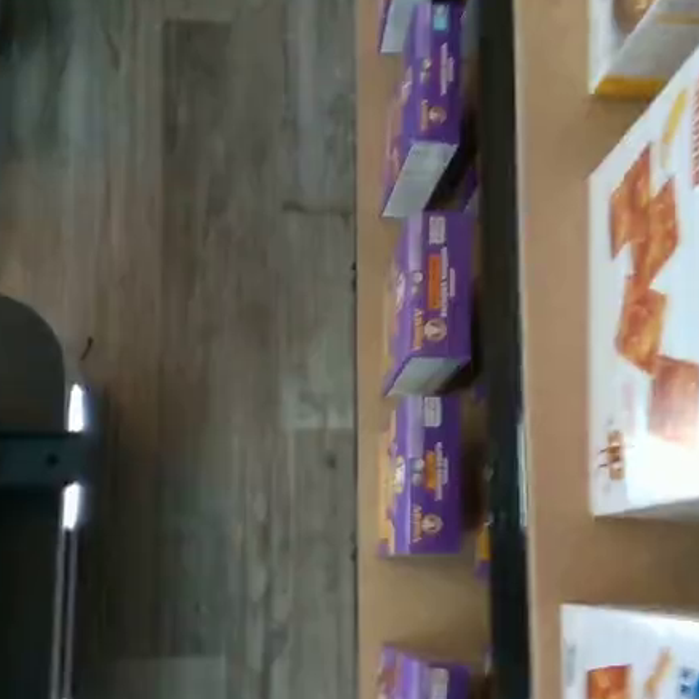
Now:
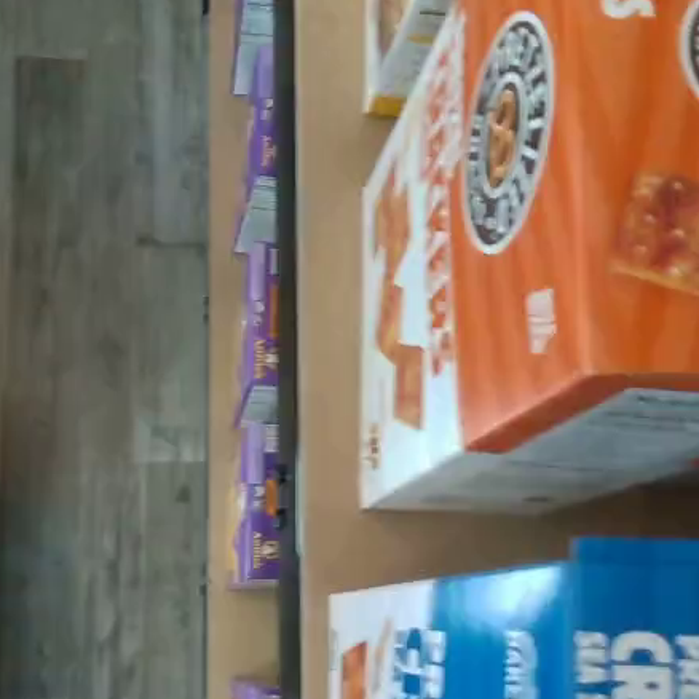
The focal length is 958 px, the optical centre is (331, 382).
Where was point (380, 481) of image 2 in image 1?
[624, 491]
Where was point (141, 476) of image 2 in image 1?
[289, 442]
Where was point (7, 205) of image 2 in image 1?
[157, 172]
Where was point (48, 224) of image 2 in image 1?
[197, 190]
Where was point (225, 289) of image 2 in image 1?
[373, 255]
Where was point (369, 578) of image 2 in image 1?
[602, 588]
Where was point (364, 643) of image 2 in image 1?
[625, 668]
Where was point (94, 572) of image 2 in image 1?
[247, 534]
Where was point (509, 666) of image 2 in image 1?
out of view
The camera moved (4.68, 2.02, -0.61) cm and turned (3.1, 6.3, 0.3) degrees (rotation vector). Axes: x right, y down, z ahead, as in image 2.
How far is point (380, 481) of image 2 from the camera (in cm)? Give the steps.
Same point in image 1: (624, 491)
Lens distortion: small
With the camera's turn undone = (624, 491) rotated by (-3.1, -6.3, -0.3) degrees = (515, 539)
Disparity in x = 515 - 380 = 135 px
Pixels from centre = 515 - 331 = 184 px
Depth = (focal length * move right - pixels from centre * move ahead) / disparity = (958 * 4.68 - 184 * (-0.61)) / 135 = (4483.44 - (-112.24)) / 135 = 4595.68 / 135 = 34.0 cm
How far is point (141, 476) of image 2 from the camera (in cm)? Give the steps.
Same point in image 1: (289, 442)
Lens distortion: small
With the camera's turn undone = (289, 442) rotated by (-3.1, -6.3, -0.3) degrees = (182, 496)
Disparity in x = 182 - 141 = 41 px
Pixels from centre = 182 - 331 = -149 px
Depth = (focal length * move right - pixels from centre * move ahead) / disparity = (958 * 4.68 - (-149) * (-0.61)) / 41 = (4483.44 - 90.89) / 41 = 4392.55 / 41 = 107.1 cm
